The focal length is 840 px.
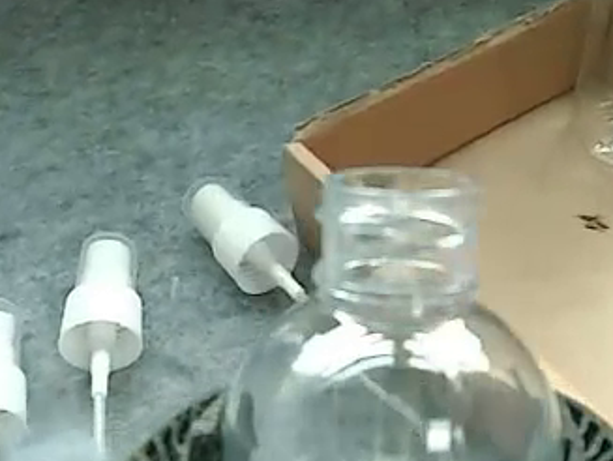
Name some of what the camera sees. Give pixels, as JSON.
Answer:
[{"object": "clear open-necked bottle", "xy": [388, 362]}]

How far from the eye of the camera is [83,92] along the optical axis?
1.150 feet

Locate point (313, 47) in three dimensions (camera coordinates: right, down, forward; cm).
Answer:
(0.3, -7.8, 36.3)

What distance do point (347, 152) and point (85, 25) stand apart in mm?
167

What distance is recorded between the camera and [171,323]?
26.5 cm

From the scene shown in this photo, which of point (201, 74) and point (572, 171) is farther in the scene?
point (201, 74)

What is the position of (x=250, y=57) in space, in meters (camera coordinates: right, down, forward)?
(-0.024, -0.073, 0.361)

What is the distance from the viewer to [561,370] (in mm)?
242

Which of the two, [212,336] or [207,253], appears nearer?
[212,336]

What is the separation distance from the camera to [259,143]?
1.058 feet

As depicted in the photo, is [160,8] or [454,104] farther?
[160,8]

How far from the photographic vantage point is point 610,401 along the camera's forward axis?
234 millimetres

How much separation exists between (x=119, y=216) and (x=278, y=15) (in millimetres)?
132

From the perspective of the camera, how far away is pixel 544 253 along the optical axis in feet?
0.896

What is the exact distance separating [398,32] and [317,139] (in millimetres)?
122

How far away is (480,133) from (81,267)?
0.150 metres

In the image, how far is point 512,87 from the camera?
0.309 m

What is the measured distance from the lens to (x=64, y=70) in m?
0.362
